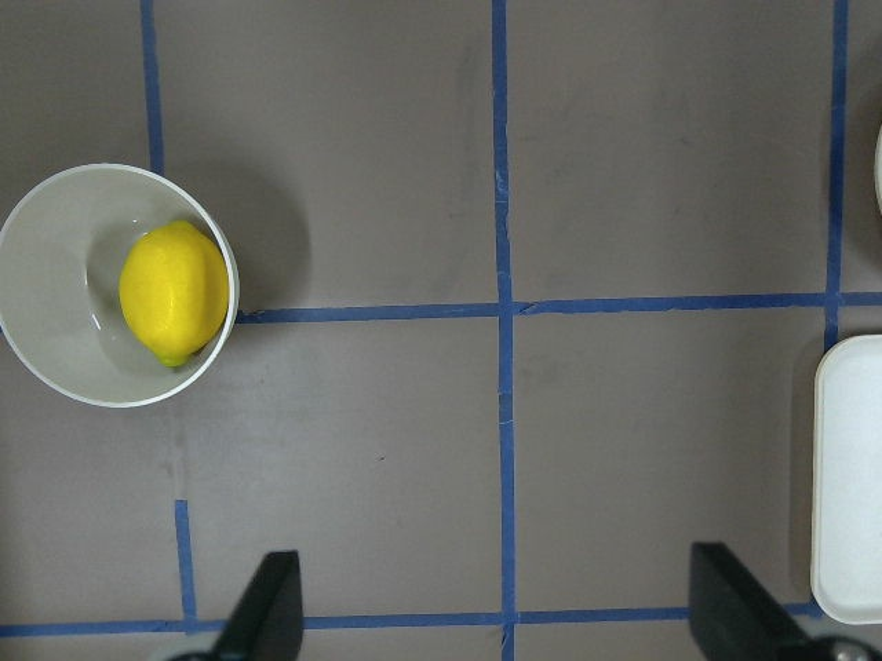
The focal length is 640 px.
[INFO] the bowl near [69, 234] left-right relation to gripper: left
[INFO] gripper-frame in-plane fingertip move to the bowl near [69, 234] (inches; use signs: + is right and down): [-10, -4]
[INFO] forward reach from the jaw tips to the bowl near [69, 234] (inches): 11
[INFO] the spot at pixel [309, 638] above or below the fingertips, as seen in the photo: below
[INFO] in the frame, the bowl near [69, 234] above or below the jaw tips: above
